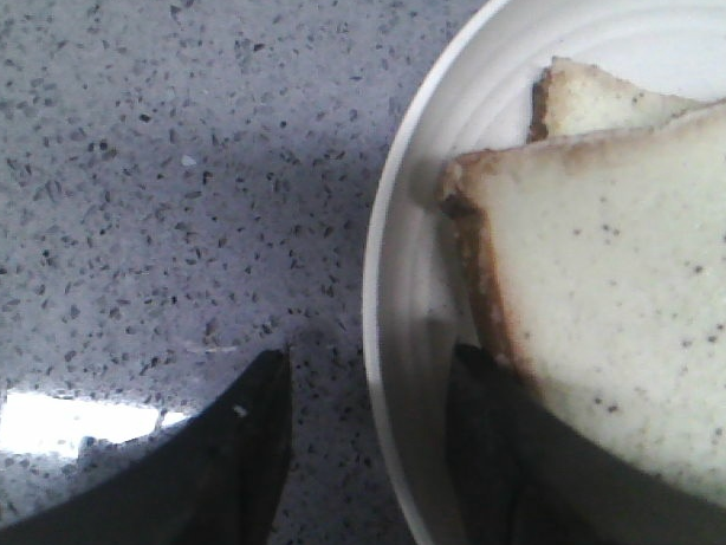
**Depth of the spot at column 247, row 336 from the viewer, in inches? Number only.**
5.6

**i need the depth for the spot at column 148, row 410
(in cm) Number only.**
13.8

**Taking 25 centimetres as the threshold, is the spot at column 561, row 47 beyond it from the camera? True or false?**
false

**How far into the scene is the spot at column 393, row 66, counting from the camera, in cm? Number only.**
15.4

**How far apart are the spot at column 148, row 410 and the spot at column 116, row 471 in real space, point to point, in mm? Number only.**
15

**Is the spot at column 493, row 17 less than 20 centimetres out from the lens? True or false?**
true

